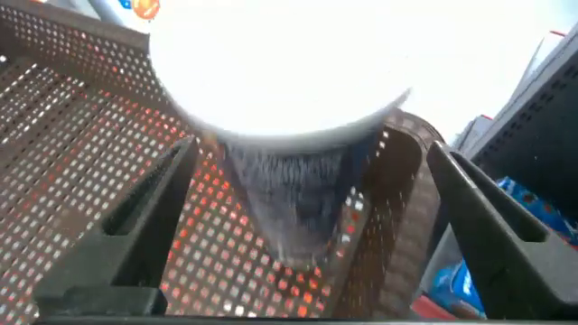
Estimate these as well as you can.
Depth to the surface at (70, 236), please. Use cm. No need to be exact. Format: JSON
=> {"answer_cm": 28}
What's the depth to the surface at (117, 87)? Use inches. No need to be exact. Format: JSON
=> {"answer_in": 14}
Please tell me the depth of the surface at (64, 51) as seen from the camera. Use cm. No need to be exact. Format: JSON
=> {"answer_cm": 34}
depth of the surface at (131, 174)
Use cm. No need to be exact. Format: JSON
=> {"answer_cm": 31}
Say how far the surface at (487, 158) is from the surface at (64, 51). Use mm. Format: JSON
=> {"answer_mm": 718}
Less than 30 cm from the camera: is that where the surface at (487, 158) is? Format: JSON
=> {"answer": false}
